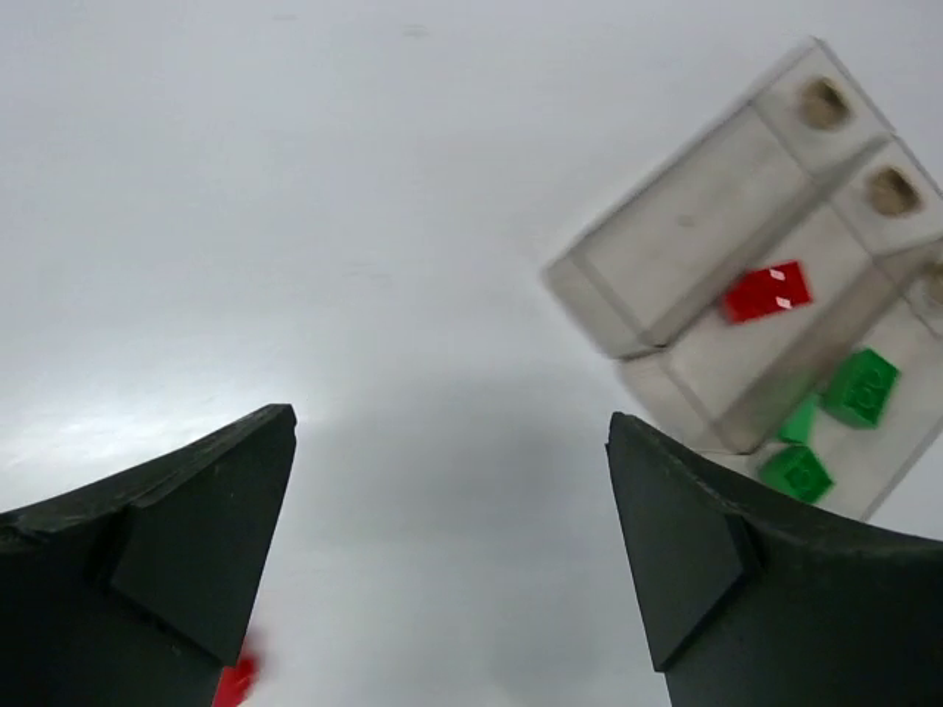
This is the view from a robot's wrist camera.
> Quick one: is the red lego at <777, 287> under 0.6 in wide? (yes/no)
No
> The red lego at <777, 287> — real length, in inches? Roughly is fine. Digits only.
2
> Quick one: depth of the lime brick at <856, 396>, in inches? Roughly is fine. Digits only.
15
